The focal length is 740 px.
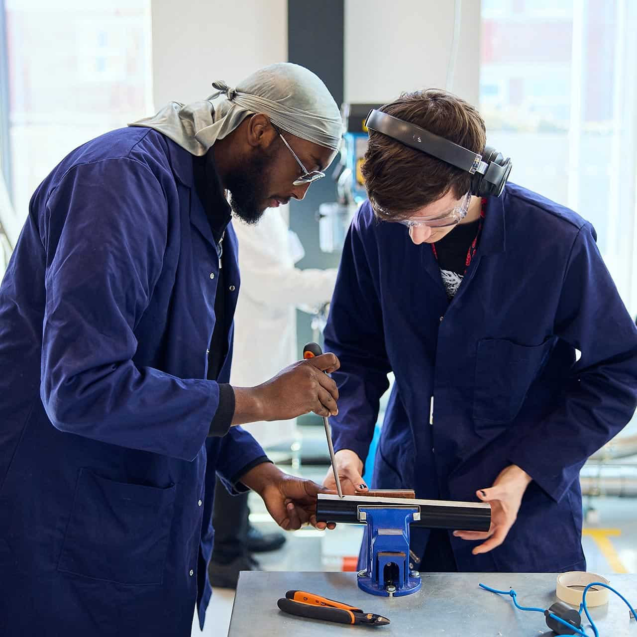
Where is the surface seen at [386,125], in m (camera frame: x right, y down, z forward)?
(0.11, -0.30, 1.17)

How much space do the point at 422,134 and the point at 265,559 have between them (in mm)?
2147

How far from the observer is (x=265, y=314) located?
281cm

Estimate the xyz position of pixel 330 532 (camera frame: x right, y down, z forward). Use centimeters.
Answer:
(5, 87, 300)

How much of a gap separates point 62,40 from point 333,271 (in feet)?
5.91

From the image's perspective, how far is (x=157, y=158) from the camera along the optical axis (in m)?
1.15

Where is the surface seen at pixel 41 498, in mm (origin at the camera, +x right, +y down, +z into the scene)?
(-428, 277, 1143)

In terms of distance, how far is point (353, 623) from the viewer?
1.07m

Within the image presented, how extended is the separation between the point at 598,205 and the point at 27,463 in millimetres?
3109

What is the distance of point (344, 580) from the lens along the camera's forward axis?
3.99ft

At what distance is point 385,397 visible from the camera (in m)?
3.08

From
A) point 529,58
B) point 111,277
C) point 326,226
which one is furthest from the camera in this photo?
point 529,58

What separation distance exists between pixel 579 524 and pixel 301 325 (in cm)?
237

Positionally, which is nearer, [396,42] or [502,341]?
[502,341]

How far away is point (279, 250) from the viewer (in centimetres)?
276

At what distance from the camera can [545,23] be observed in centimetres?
346

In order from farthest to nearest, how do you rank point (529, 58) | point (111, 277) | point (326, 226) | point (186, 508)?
point (529, 58)
point (326, 226)
point (186, 508)
point (111, 277)

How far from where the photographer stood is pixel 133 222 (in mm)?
1039

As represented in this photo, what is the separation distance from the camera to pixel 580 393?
4.37 ft

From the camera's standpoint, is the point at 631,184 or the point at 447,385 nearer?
the point at 447,385

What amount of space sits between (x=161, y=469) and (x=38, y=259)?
0.39 meters

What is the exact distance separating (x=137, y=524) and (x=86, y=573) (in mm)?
105

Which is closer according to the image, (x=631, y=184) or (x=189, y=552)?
(x=189, y=552)
